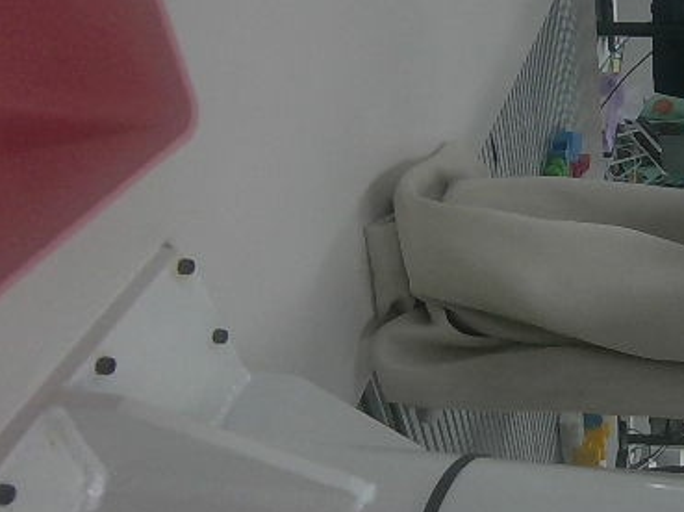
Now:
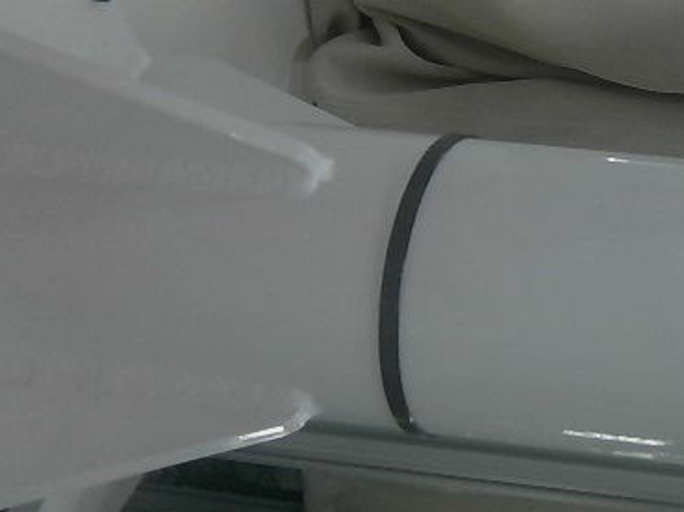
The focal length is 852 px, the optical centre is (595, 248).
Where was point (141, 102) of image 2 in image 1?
[247, 452]
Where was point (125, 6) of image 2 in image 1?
[235, 336]
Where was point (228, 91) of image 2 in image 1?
[307, 404]
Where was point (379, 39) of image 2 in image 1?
[429, 319]
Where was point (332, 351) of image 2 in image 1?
out of view
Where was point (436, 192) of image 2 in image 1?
[445, 509]
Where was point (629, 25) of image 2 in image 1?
[630, 307]
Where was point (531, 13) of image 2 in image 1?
[549, 301]
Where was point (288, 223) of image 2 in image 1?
out of view
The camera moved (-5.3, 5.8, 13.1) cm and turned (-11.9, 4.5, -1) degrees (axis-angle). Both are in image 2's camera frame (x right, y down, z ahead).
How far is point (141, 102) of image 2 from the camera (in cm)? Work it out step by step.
Same point in image 1: (247, 452)
Lens distortion: small
With the camera's turn undone = (247, 452) rotated by (11.9, -4.5, 1) degrees = (175, 268)
Shift in y = 268 - 102 = 166 px
Pixels from centre = 268 - 248 = 20 px
Depth = (focal length * move down - pixels from centre * move ahead) / shift = (852 * 5.8 - 20 * 13.1) / 166 = (4941.6 - 262) / 166 = 4679.6 / 166 = 28.2 cm
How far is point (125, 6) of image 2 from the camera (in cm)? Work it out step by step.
Same point in image 1: (235, 336)
Lens distortion: small
With the camera's turn undone = (235, 336) rotated by (11.9, -4.5, 1) degrees = (153, 151)
Shift in y = 151 - 6 = 145 px
Pixels from centre = 151 - 248 = -97 px
Depth = (focal length * move down - pixels from centre * move ahead) / shift = (852 * 5.8 - (-97) * 13.1) / 145 = (4941.6 - (-1270.7)) / 145 = 6212.3 / 145 = 42.8 cm
